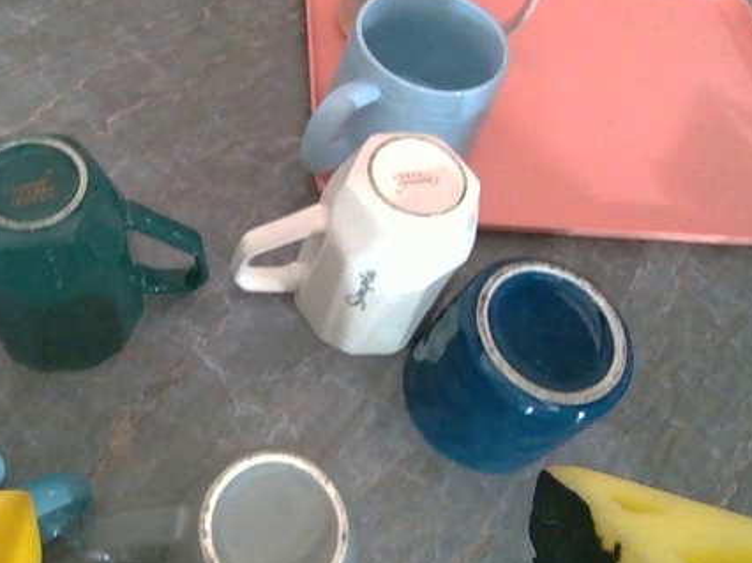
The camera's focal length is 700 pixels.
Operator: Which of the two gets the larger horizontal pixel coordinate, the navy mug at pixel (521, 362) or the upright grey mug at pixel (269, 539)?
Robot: The navy mug.
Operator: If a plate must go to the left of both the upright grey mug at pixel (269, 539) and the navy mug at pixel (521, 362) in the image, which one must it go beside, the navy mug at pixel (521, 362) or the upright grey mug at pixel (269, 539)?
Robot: The upright grey mug.
